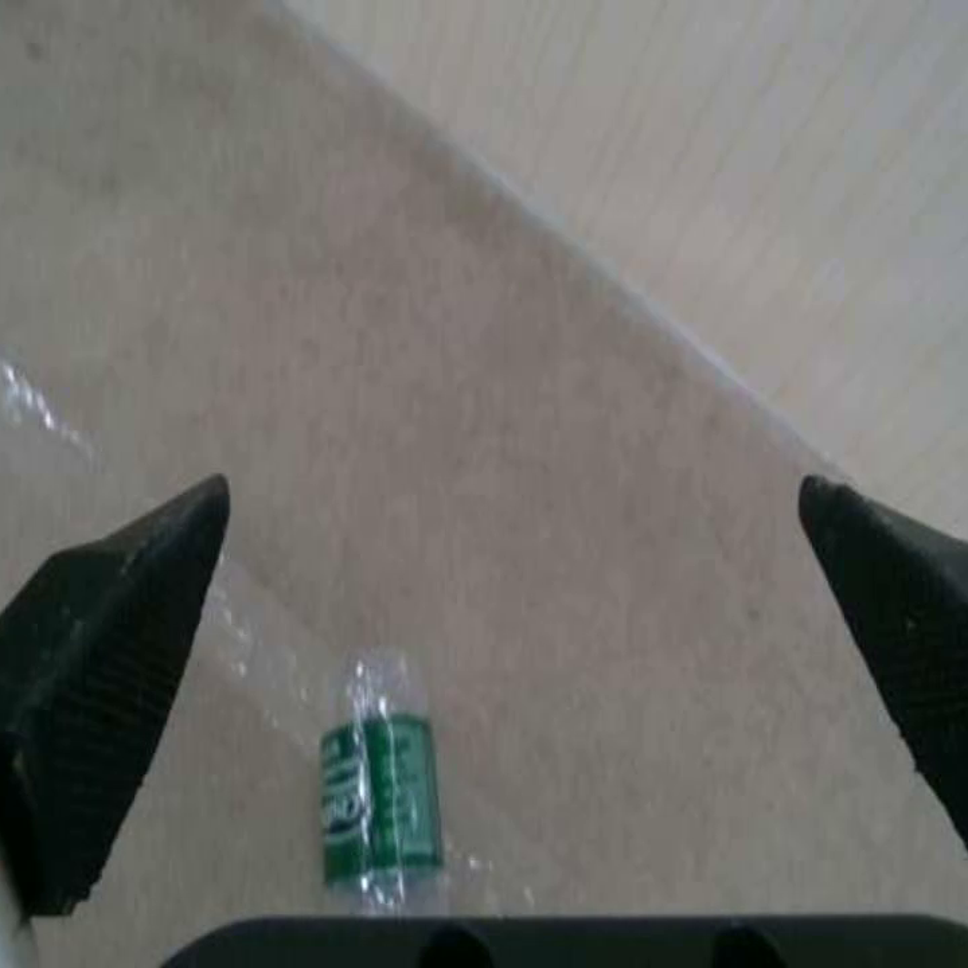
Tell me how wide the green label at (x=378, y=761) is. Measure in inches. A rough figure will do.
2 inches
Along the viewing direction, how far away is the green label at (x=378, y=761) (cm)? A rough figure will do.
33 centimetres
